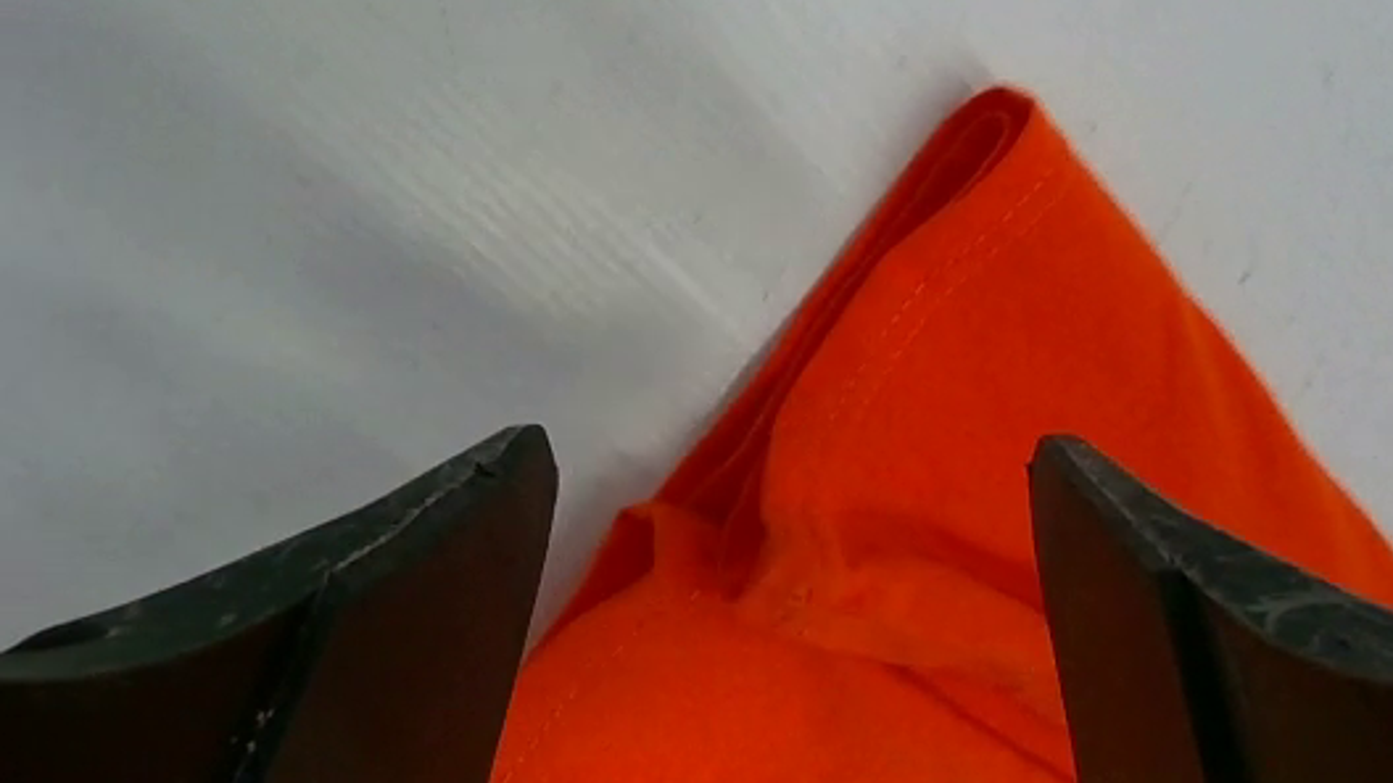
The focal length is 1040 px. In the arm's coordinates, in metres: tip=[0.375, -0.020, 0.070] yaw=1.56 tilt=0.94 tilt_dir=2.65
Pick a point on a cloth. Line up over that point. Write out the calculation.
Cloth: pixel (782, 750)
Going straight down, the gripper lands at: (651, 408)
Gap right in the image ≈ 0.026 m
Gap up in the image ≈ -0.071 m
Image right, in the arm's axes = (cos(yaw), sin(yaw)) = (cos(1.56), sin(1.56)) = (0.011, 1.000)
Image up, in the arm's axes = (-sin(yaw), cos(yaw)) = (-1.000, 0.011)
Move = gap right * image right + gap up * image up = 0.026 * (0.011, 1.000) + (-0.071) * (-1.000, 0.011) = (0.071, 0.025) m
New position = tip + move = (0.375, -0.020) + (0.071, 0.025) = (0.446, 0.005) m
Length of the move = sqrt(0.071^2 + 0.025^2) = 0.075 m
Lined up already (within 0.02 m)? 0.075 >= 0.02, so no
